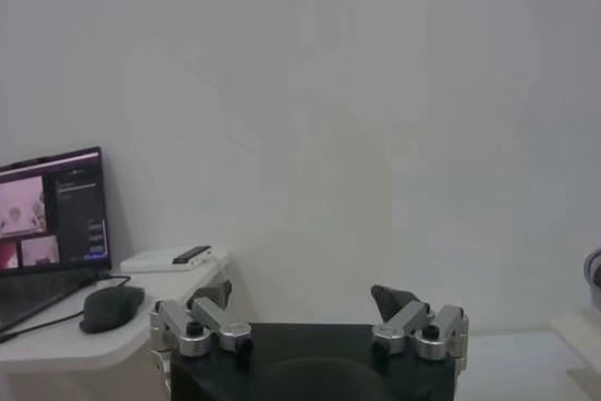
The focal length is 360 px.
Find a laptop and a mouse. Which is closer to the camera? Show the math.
Laptop: pixel (38, 213), depth: about 75.2 cm
Mouse: pixel (114, 308), depth: about 44.8 cm
Compare the depths: 44.8 < 75.2
Closer: mouse
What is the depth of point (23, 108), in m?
0.770
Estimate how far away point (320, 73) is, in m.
0.630
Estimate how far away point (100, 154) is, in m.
0.723
